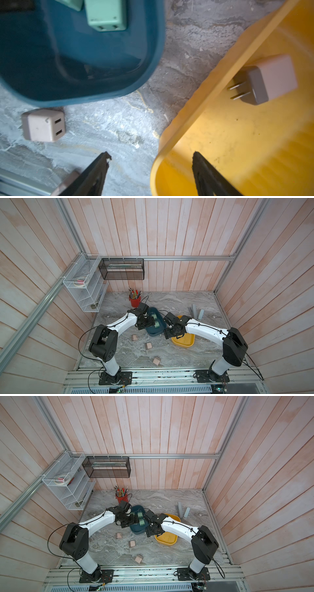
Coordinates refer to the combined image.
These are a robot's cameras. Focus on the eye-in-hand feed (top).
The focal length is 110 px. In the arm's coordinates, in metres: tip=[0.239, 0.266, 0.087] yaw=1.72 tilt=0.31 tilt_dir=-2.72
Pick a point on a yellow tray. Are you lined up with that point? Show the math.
Yellow tray: at (221, 144)
Where the gripper would land: (157, 123)
Gap right in the picture ≈ 0.096 m
Gap up in the picture ≈ -0.026 m
Picture right, in the arm's axes = (cos(yaw), sin(yaw)) = (cos(1.72), sin(1.72)) = (-0.149, 0.989)
Picture up, in the arm's axes = (-sin(yaw), cos(yaw)) = (-0.989, -0.149)
Move = gap right × picture right + gap up × picture up = 0.096 × (-0.149, 0.989) + (-0.026) × (-0.989, -0.149) = (0.011, 0.099) m
Goal = tip + move = (0.239, 0.266) + (0.011, 0.099) = (0.250, 0.365) m
Length of the move = √(0.011² + 0.099²) = 0.100 m
Lined up (within 0.02 m)? 0.100 ≥ 0.02, so no
